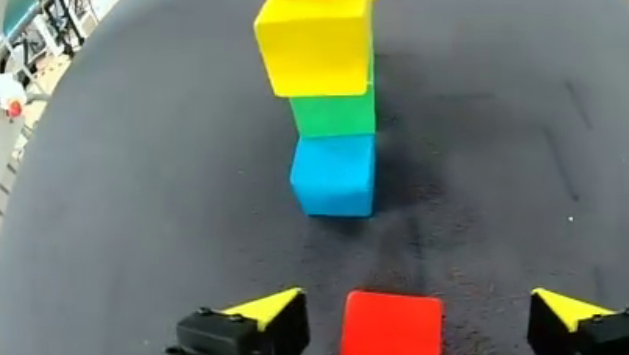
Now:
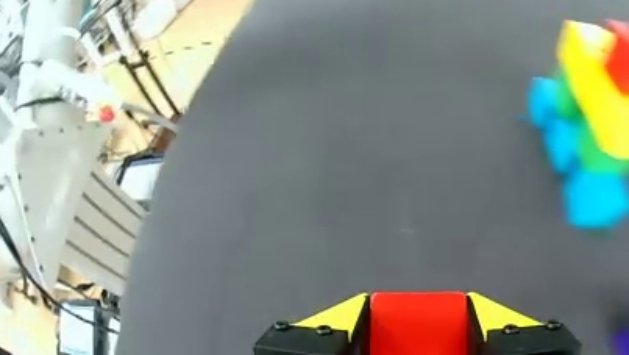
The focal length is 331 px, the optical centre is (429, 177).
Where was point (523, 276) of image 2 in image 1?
[217, 280]
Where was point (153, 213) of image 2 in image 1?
[12, 198]
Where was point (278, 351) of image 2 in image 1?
on the gripper
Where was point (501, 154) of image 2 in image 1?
[247, 116]
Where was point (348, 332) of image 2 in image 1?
on the gripper
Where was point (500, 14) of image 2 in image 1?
out of view
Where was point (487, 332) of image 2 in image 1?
on the gripper
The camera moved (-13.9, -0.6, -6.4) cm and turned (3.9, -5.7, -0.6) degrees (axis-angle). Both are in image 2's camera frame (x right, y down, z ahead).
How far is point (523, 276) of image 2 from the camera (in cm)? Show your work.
Match in image 1: (217, 280)
Lens distortion: too large to triangulate
Estimated depth ≈ 18.8 cm
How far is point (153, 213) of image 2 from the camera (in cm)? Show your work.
Match in image 1: (12, 198)
Lens distortion: too large to triangulate
Estimated depth ≈ 20.0 cm
